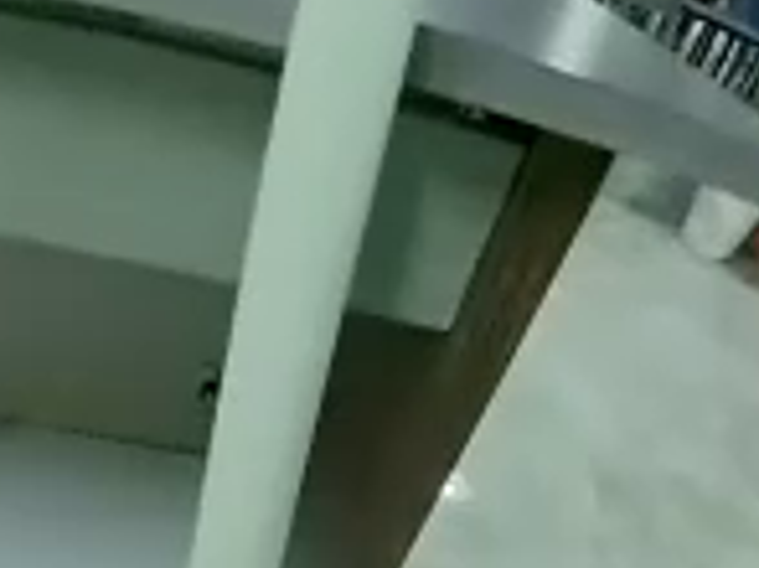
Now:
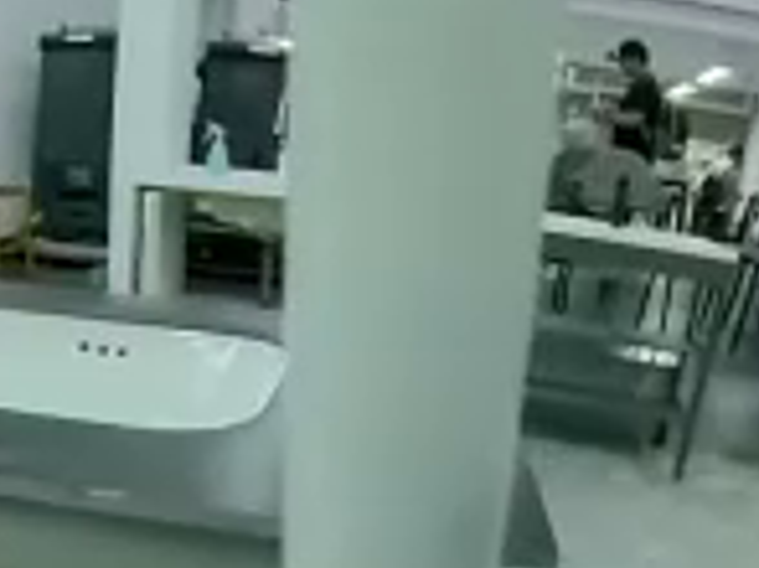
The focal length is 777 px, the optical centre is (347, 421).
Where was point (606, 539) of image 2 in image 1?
hidden
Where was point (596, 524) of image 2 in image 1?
hidden
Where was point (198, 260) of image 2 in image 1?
out of view
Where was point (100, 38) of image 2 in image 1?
out of view
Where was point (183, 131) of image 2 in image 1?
out of view
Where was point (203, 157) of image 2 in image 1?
out of view
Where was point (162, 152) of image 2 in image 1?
out of view
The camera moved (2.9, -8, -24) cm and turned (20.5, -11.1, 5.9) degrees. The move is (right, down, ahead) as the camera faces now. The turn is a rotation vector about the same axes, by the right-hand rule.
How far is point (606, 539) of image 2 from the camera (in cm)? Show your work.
Match in image 1: hidden, so can't triangulate
Depth by eye ≈ 205.6 cm
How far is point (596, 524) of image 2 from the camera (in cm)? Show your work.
Match in image 1: hidden, so can't triangulate
Depth by eye ≈ 214.2 cm
